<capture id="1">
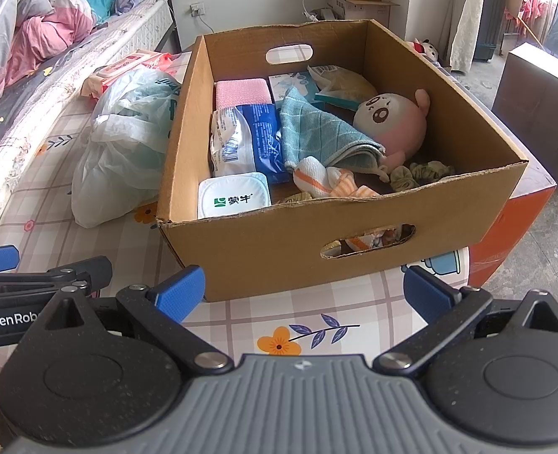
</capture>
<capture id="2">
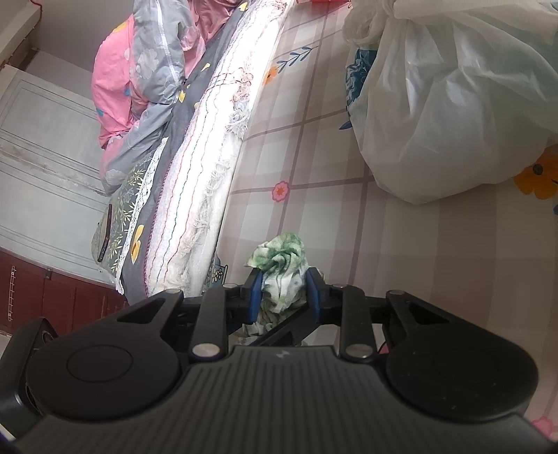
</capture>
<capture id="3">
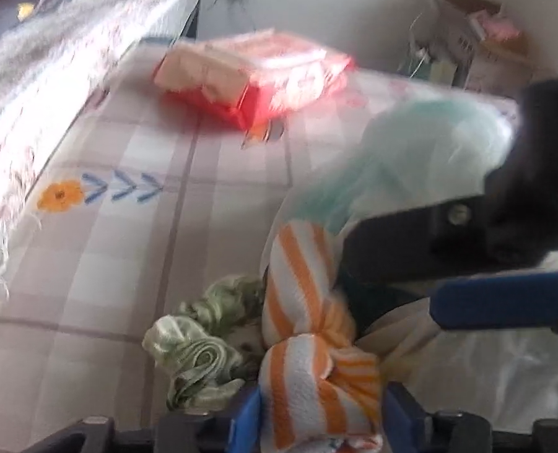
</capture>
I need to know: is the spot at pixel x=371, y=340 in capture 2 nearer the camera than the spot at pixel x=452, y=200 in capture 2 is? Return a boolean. True
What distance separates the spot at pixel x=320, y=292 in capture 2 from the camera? 10.2 cm
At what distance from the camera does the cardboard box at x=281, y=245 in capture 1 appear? 22.3 cm
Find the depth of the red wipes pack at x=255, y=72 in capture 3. 38.9 cm
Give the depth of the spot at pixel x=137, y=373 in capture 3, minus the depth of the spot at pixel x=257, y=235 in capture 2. -4.1 cm
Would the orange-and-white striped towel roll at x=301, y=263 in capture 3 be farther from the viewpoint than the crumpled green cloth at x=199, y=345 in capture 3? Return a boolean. True
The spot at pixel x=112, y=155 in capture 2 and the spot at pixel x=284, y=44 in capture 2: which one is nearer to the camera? The spot at pixel x=284, y=44 in capture 2
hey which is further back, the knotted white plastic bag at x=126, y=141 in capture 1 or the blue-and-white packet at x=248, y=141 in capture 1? The blue-and-white packet
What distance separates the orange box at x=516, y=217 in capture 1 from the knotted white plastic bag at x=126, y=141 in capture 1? 58.6 cm
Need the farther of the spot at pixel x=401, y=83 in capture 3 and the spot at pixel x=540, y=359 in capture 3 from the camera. The spot at pixel x=401, y=83 in capture 3
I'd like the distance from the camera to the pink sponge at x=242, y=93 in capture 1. 44.5 cm
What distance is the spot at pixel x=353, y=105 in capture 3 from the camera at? 48.9 cm
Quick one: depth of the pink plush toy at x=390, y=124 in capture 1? 31.5 cm
